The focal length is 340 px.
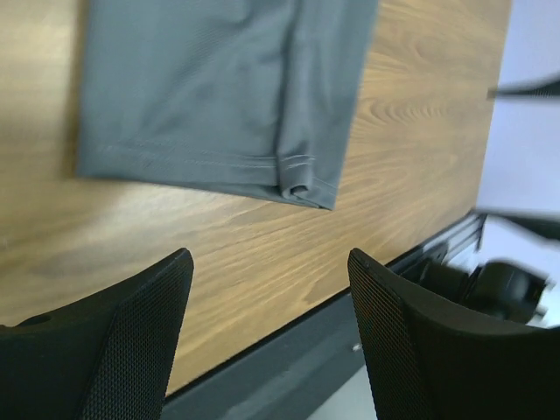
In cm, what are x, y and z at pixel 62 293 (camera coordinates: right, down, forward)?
(-10.8, 3.9, 16.7)

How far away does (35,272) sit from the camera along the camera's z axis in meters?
0.157

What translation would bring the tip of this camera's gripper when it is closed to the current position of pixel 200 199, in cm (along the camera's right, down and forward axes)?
(-4.5, -2.8, 6.5)

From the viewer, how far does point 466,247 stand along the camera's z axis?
0.684m

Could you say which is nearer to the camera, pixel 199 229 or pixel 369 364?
pixel 369 364

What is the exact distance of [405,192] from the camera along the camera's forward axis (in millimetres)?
433

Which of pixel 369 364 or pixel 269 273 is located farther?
pixel 269 273

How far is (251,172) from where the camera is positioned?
0.742ft

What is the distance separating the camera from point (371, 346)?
0.114m

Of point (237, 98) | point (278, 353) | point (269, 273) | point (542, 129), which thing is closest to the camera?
point (237, 98)

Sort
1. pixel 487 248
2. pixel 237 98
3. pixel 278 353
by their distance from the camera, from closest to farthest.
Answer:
pixel 237 98, pixel 278 353, pixel 487 248

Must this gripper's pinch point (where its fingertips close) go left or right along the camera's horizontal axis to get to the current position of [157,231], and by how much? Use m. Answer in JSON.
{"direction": "left", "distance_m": 0.066}

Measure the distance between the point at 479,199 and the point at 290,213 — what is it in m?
0.588

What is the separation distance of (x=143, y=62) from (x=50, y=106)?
0.047m

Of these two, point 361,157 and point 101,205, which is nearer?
point 101,205

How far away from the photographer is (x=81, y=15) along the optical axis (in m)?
0.149

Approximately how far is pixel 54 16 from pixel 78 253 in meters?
0.106

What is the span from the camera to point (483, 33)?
0.518m

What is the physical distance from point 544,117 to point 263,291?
637 millimetres

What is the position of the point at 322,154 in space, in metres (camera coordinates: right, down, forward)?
(0.033, -0.049, 0.284)

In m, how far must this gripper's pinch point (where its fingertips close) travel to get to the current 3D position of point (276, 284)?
0.142

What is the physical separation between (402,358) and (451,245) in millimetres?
595

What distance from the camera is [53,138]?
151mm

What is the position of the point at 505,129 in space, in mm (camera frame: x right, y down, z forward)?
(428, -163, 650)

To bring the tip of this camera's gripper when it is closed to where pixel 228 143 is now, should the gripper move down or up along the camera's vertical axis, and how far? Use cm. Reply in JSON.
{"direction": "up", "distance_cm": 6.2}

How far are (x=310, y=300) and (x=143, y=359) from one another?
240 mm

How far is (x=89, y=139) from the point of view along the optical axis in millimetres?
154
